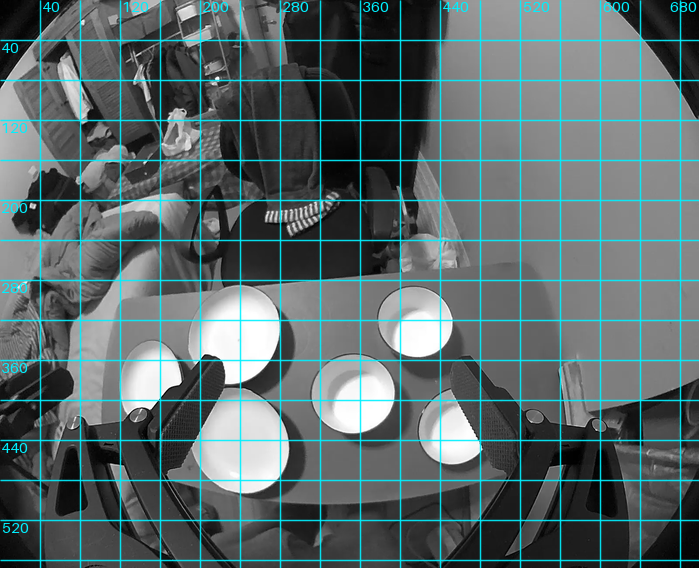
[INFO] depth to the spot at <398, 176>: 117.2 centimetres
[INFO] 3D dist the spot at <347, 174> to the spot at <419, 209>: 52.9 centimetres
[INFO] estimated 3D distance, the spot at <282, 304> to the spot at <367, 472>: 30.8 centimetres
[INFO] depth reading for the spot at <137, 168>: 120.9 centimetres
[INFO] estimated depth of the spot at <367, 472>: 31.9 centimetres
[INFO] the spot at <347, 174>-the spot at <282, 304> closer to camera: the spot at <282, 304>
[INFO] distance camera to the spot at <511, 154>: 44.1 centimetres
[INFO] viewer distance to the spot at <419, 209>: 121.3 centimetres
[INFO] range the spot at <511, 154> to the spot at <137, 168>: 183.6 centimetres
